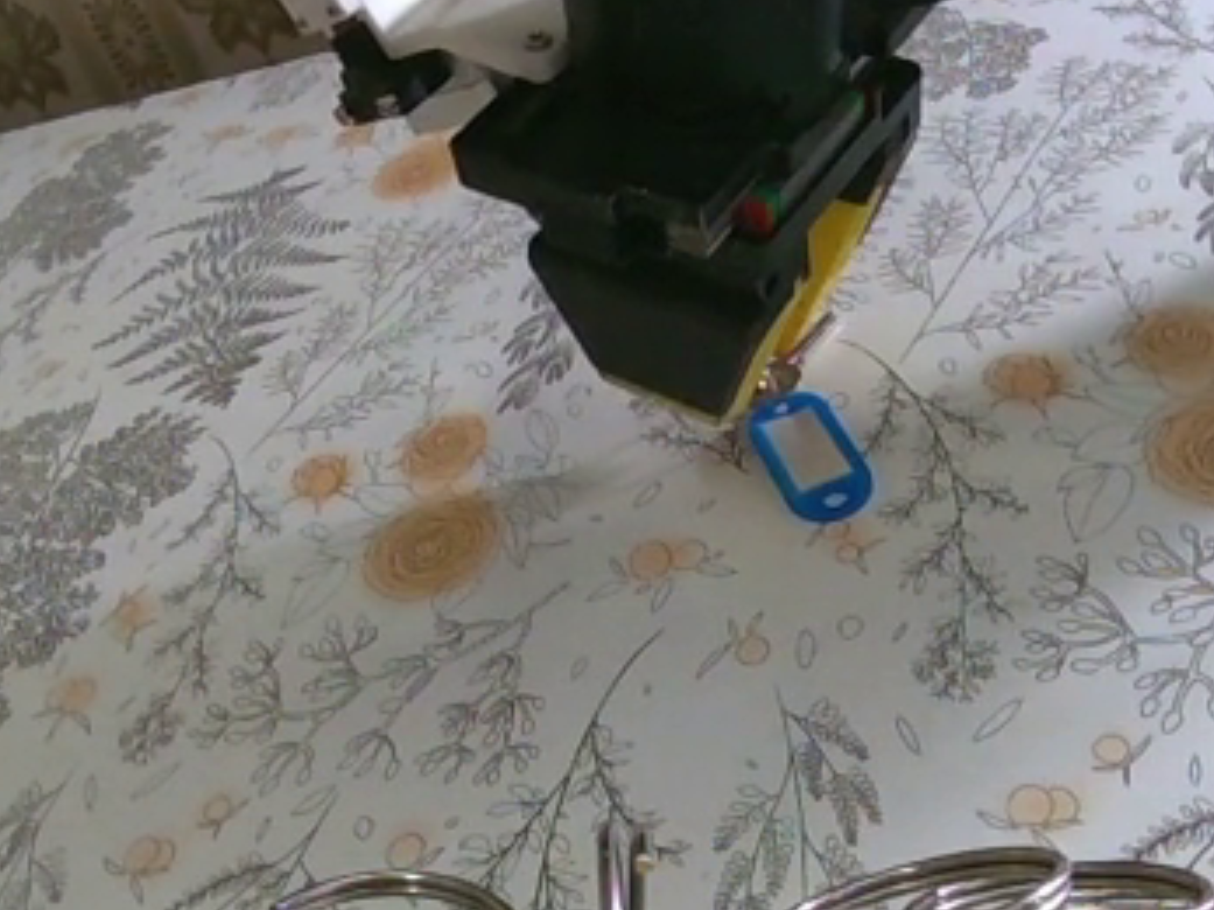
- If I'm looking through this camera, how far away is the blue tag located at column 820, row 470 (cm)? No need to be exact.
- 35cm
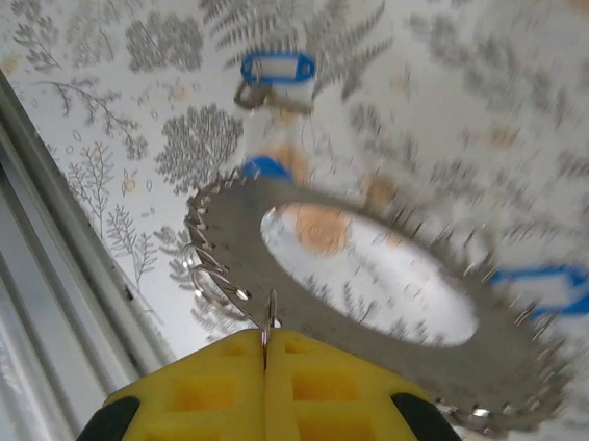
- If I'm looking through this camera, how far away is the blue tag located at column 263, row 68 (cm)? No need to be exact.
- 26cm
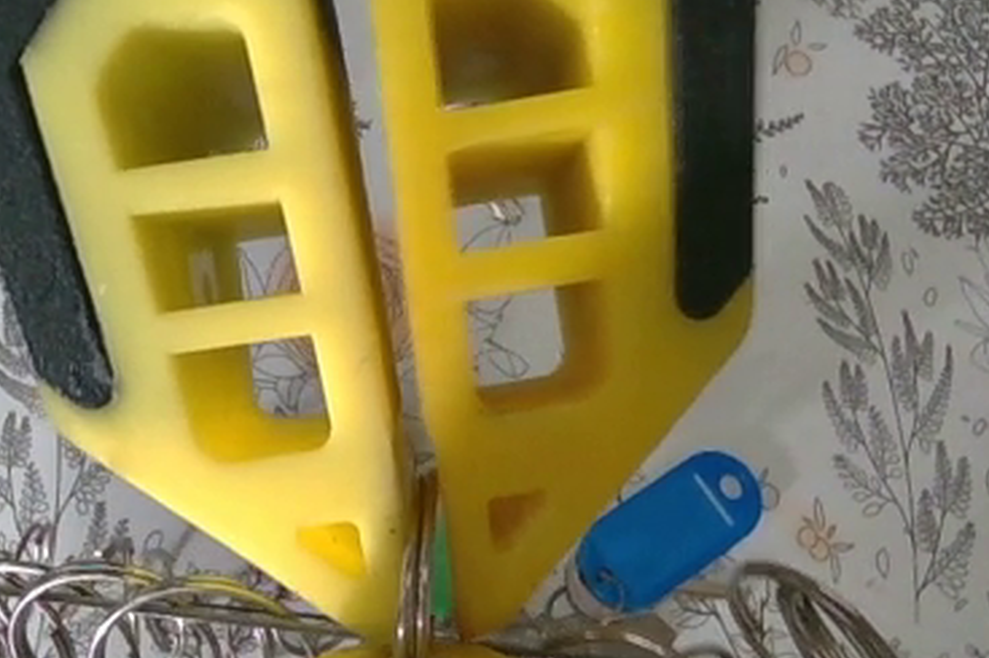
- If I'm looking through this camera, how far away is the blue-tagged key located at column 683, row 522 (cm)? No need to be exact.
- 23cm
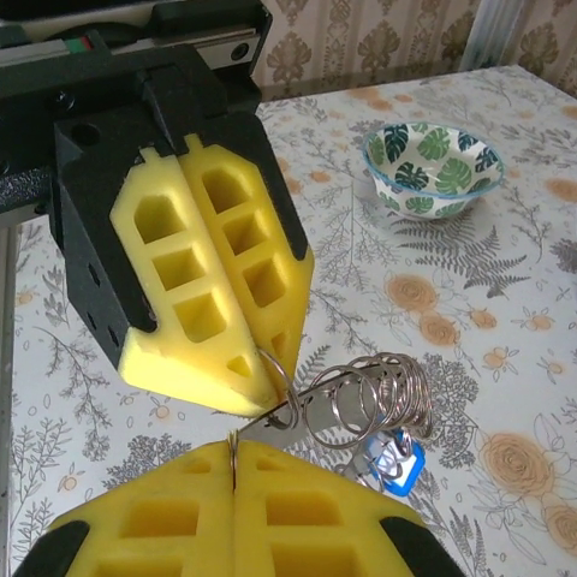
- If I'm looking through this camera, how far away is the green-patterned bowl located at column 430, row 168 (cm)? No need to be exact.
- 48cm
